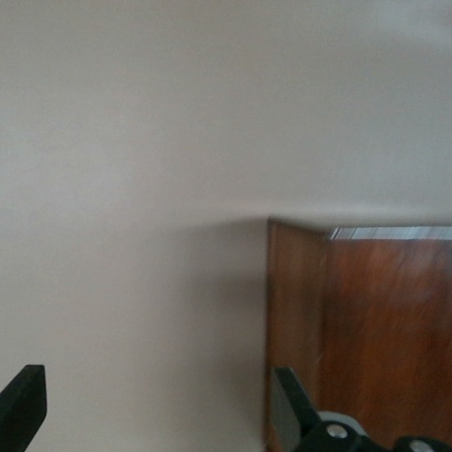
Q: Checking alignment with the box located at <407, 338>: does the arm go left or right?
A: right
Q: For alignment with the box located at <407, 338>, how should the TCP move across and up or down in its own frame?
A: right by 0.209 m, down by 0.038 m
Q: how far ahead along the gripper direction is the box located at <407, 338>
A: 0.169 m
